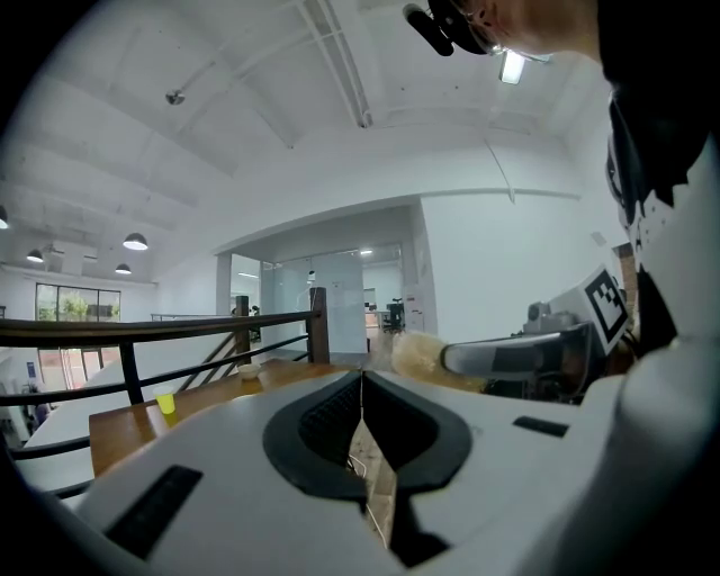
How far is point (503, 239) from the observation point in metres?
1.386

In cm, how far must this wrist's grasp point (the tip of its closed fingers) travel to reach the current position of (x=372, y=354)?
369.4

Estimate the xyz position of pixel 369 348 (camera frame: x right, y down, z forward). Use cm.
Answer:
(24.1, 140.9, 375.4)

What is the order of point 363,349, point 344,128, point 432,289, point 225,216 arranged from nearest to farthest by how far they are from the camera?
point 432,289 < point 344,128 < point 225,216 < point 363,349

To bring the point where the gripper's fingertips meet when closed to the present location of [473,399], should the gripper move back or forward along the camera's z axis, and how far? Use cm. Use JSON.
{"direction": "back", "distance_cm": 5.4}

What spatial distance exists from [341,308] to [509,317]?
311.9cm

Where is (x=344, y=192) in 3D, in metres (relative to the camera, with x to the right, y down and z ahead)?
(-0.166, -1.101, 1.835)

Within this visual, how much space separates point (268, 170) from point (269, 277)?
9.291 feet

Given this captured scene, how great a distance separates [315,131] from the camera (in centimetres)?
204.7

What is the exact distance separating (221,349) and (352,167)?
3.006m

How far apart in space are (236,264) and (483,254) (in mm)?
4579

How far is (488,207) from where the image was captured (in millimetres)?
1431

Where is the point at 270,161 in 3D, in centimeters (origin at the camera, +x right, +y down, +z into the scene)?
(-146.8, -208.7, 225.4)

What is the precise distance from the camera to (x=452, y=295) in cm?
151.0

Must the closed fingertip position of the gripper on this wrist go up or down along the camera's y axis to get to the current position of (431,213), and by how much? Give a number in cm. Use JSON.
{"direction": "up", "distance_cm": 81.7}

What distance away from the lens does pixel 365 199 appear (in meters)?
1.760

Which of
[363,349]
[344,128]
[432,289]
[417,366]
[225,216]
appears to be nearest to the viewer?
[417,366]

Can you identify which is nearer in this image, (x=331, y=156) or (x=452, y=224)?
(x=452, y=224)

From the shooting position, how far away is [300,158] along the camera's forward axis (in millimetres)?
2076

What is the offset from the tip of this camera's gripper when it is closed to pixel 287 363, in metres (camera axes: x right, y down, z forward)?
(-0.443, 0.417, 0.828)

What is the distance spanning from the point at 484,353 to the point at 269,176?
3.170 m

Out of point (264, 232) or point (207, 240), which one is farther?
point (207, 240)

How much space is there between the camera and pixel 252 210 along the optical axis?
7.441 ft

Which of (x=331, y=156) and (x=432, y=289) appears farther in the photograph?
(x=331, y=156)

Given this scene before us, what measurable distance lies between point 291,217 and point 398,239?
233.7 centimetres

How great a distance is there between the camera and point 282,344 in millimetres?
1271

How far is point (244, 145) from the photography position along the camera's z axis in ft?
6.645
